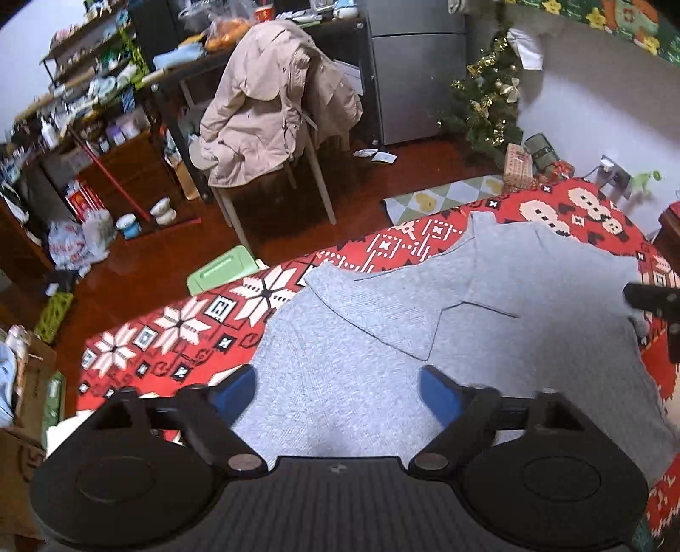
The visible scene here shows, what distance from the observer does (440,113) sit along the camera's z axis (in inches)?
55.71

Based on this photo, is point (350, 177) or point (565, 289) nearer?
point (565, 289)

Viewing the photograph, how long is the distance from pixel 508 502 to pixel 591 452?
2.9 cm

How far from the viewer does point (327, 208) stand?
3.867 feet

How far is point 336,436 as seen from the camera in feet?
0.911

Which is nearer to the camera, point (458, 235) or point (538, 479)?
point (538, 479)

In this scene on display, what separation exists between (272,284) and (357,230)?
838 mm

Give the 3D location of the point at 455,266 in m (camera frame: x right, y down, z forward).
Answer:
(0.141, -0.036, 0.367)

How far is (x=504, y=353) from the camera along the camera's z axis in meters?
0.296

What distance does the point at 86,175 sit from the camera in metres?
1.285

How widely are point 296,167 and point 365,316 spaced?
144.0cm

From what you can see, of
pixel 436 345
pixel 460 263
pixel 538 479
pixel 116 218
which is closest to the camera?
pixel 538 479

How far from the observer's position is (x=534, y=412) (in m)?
0.076

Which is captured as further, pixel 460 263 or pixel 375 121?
pixel 375 121

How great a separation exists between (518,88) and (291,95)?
3.424 ft

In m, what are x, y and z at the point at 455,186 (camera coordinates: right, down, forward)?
(0.505, -0.479, 1.256)

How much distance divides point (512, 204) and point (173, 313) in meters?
0.543

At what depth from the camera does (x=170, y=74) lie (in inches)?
38.37

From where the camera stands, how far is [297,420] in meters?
0.293

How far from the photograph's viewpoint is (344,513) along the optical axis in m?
0.047

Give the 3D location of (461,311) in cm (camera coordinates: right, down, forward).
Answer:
(13.5, 1.6, 33.5)

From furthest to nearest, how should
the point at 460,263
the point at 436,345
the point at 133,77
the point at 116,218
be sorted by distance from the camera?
the point at 116,218 > the point at 133,77 > the point at 460,263 > the point at 436,345

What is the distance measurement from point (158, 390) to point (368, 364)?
0.858 ft
